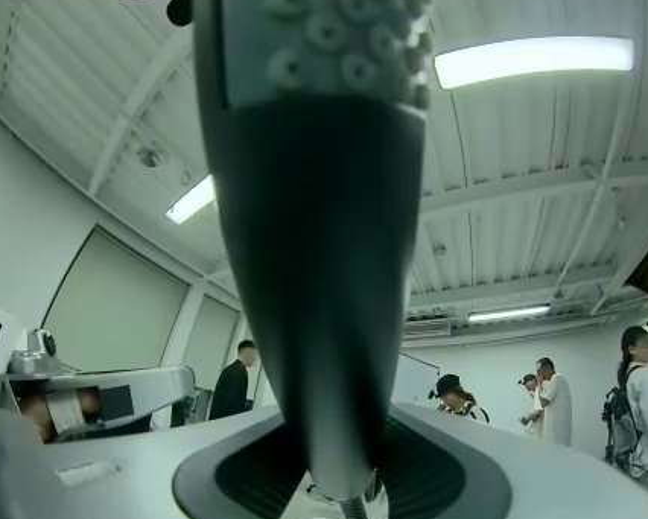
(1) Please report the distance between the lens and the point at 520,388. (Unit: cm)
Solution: The point at 520,388 sits about 262.4 cm away.
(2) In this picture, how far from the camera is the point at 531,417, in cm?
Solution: About 174.0 cm from the camera.
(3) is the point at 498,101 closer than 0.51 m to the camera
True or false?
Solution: False.
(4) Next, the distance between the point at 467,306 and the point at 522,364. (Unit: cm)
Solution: I get 150.9 cm.
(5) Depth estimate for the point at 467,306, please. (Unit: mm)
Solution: Around 3217 mm.
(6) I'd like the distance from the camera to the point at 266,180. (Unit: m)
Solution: Estimated at 0.045 m.
